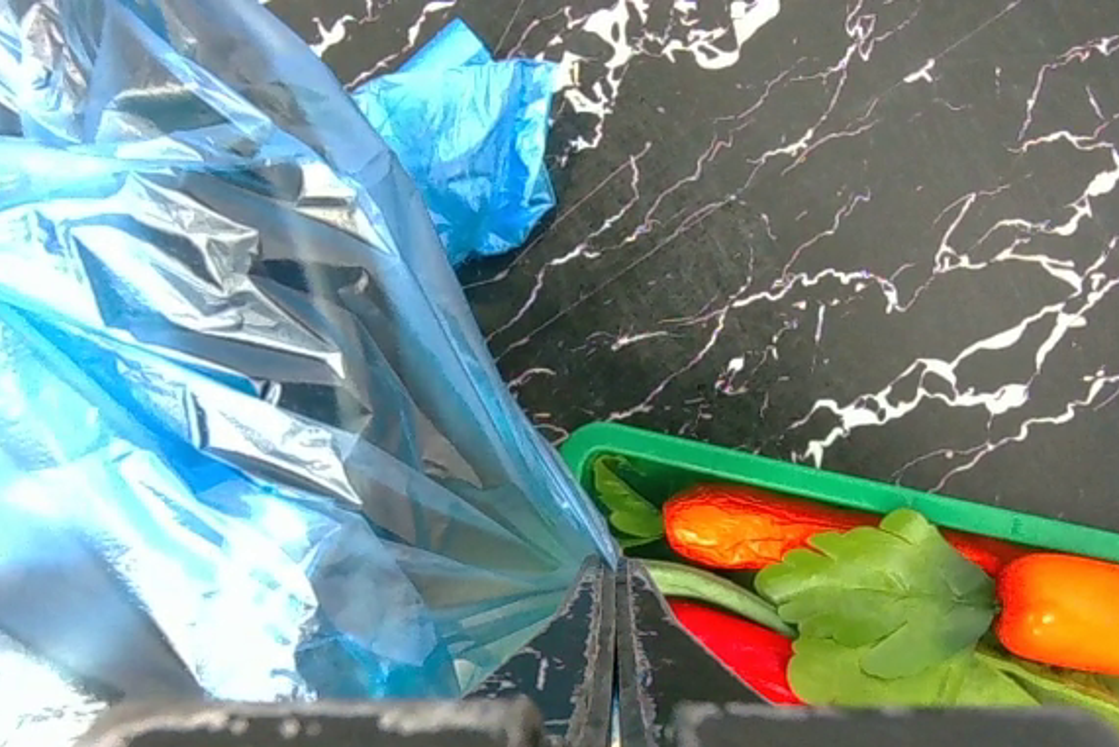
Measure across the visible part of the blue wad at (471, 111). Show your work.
Physical size ~ 9.2 cm
Edges: (430, 42), (537, 220)
Size in the image = sqrt((537 - 430)**2 + (220 - 42)**2) = 208 px
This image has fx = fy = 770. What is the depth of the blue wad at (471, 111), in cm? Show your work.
Depth = focal length * physical size / size in the image = 770 * 9.2 / 208 = 34.1 cm
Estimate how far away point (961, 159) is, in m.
0.36
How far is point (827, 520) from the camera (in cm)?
32.5
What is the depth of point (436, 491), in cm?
15.1
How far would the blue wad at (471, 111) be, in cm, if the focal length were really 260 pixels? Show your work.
Depth = focal length * physical size / size in the image = 260 * 9.2 / 208 = 11.5 cm
